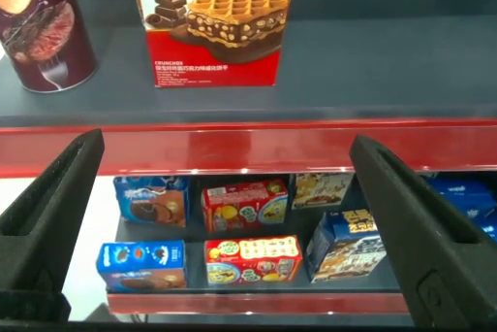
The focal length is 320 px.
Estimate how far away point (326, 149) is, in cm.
23.7
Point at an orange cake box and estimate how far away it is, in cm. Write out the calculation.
Pixel: (263, 258)
Opposite edges: (206, 263), (301, 257)
Size in the image = √((301 − 206)² + (263 − 257)²) = 95 px
True size ≈ 14.9 cm
Depth = focal length × true size / size in the image = 320 × 14.9 / 95 = 50.2 cm
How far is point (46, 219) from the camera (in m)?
0.082
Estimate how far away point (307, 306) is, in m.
0.553
